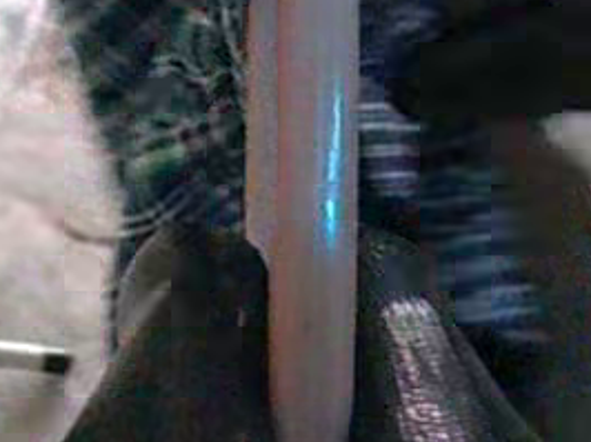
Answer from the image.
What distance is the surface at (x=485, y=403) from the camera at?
6 cm
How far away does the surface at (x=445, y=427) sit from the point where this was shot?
6 cm
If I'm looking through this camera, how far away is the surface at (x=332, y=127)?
7 cm
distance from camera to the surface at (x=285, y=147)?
7 cm
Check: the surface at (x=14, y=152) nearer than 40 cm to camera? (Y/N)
N
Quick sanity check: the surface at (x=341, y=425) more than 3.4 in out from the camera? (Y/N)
N
